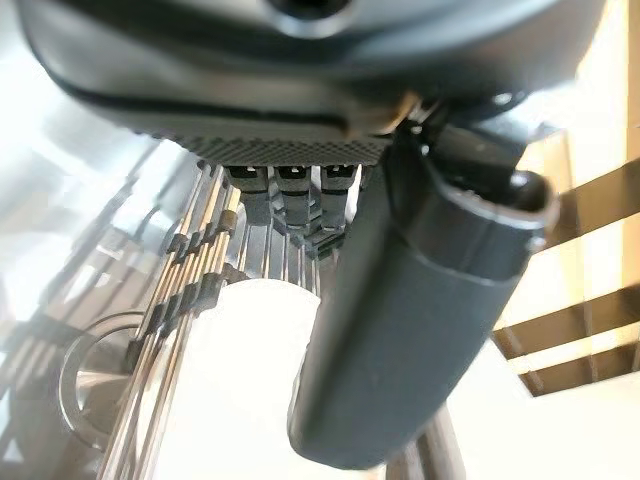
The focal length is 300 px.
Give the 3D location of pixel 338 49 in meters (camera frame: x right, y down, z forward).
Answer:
(0.001, -0.027, 0.040)

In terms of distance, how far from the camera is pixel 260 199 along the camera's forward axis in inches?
6.03

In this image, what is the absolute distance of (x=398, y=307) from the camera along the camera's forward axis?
5.6 cm

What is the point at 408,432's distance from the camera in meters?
0.073

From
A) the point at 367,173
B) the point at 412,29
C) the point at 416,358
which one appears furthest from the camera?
the point at 367,173

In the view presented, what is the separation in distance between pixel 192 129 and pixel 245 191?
92 mm

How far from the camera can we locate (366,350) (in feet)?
0.206

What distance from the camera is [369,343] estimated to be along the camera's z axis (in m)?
0.062

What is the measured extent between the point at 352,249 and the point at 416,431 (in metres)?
0.048

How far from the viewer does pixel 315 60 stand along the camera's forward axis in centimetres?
4.1

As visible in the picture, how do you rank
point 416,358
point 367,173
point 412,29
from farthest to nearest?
1. point 367,173
2. point 416,358
3. point 412,29

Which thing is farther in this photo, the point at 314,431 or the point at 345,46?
the point at 314,431

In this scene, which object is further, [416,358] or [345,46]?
[416,358]

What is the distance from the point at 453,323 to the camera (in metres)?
0.055

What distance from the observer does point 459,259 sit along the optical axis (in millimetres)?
49

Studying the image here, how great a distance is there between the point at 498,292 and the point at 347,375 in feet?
0.118

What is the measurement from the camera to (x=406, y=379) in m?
0.064

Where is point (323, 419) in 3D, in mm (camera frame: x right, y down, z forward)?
(-1, 43, 78)

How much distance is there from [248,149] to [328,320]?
1.83 inches

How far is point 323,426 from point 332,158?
7.0cm

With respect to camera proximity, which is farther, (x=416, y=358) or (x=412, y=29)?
(x=416, y=358)

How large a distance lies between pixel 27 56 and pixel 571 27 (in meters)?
0.383

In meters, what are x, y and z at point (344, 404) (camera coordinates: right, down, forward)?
(0.004, 0.036, 0.072)
